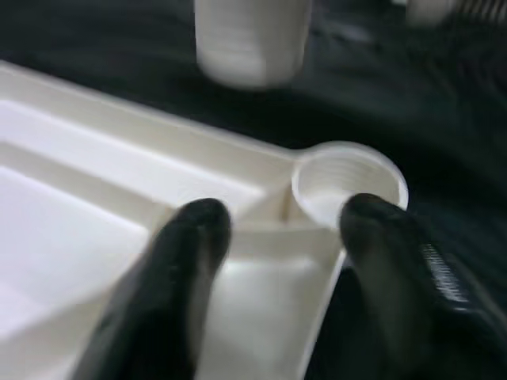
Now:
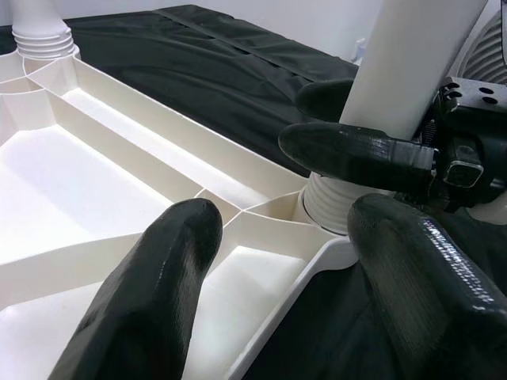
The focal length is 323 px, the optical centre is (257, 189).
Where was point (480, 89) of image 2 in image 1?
out of view
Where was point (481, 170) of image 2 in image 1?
out of view
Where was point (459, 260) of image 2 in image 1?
on the gripper
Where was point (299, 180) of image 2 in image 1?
[288, 157]
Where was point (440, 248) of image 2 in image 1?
on the gripper
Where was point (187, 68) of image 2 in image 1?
[108, 27]
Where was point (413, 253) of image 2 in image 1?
on the gripper
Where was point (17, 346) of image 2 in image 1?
out of view
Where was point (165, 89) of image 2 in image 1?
[83, 63]
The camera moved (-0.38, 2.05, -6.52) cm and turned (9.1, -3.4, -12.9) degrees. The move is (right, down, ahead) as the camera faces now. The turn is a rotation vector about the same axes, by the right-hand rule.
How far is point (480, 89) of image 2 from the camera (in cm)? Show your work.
Match in image 1: out of view, so can't triangulate
Depth by eye ≈ 15.0 cm
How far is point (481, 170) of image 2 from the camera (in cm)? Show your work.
Match in image 1: out of view, so can't triangulate
Depth by eye ≈ 12.4 cm
